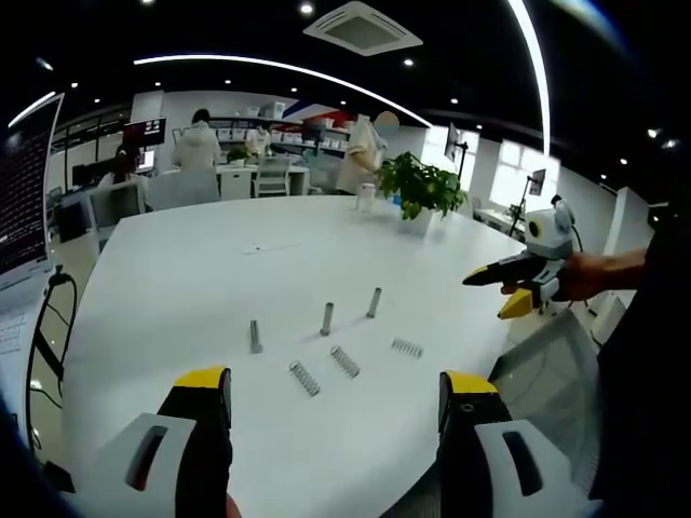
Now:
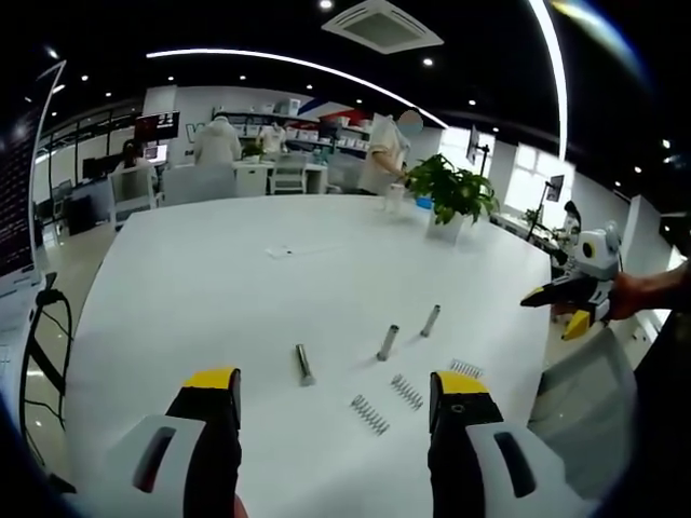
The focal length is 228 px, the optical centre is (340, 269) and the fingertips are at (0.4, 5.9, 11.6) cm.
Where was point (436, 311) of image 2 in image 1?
[378, 294]
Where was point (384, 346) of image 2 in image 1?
[325, 323]
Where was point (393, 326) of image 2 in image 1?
[329, 304]
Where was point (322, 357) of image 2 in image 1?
[273, 331]
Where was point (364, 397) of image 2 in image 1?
[301, 364]
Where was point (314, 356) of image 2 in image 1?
[266, 330]
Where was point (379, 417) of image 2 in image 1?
[312, 380]
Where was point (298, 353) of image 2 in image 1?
[251, 327]
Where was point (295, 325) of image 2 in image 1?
[260, 308]
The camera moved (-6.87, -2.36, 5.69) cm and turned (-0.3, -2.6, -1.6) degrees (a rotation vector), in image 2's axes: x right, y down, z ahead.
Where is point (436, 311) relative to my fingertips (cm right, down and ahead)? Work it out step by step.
In image 1: (378, 294)
Lens distortion: too large to triangulate
Depth by eye ≈ 32.8 cm
Right of the camera ≈ 15.0 cm
Down from the camera ≈ 6.5 cm
From the fingertips = (right, down, depth) - fingertips = (15.0, 6.5, 32.8) - (0.4, 5.9, 11.6) = (14.6, 0.6, 21.2) cm
Would closing now pinch that exact spot? no
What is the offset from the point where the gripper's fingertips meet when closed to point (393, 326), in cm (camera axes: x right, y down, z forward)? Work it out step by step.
In image 1: (329, 304)
Lens distortion: small
Corrected for the turn = (329, 304) rotated by (0.3, 2.6, 1.6) degrees = (338, 303)
Disparity in x = 338 - 393 = -55 px
Pixels from centre = 338 - 340 = -2 px
Depth = (focal length · move right - pixels from centre · move ahead) / disparity = (228 · (-6.87) - (-2) · 5.69) / (-55) = (-1566.36 - (-11.38)) / (-55) = -1554.98 / (-55) = 28.3 cm
Right of the camera ≈ 6.9 cm
Down from the camera ≈ 7.4 cm
From the fingertips = (right, down, depth) - fingertips = (6.9, 7.4, 28.3) - (0.4, 5.9, 11.6) = (6.5, 1.5, 16.7) cm
Would closing now pinch that exact spot? no
